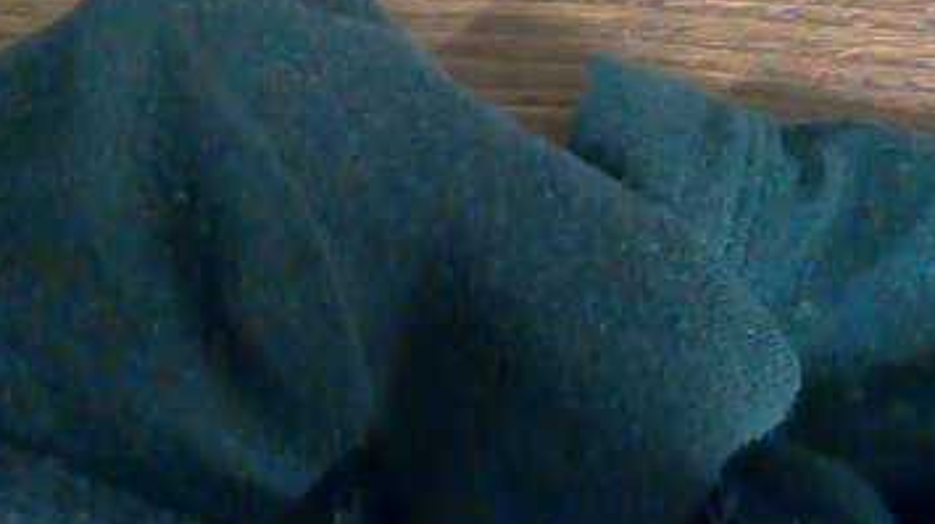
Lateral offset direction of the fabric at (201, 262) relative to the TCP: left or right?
I'd say left.
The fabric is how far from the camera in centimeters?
The fabric sits about 9.9 cm away.
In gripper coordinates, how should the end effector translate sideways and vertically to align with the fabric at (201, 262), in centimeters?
You'd move 3.9 cm left and 2.1 cm up.
